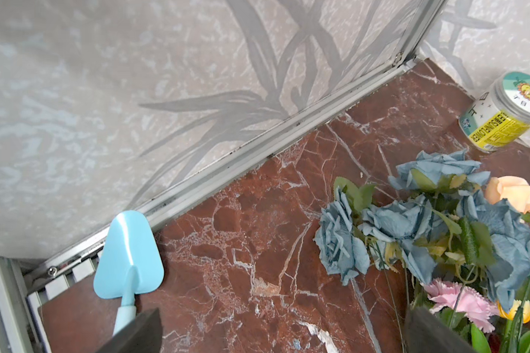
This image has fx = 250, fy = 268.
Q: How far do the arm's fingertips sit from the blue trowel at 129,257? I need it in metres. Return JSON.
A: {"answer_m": 0.258}
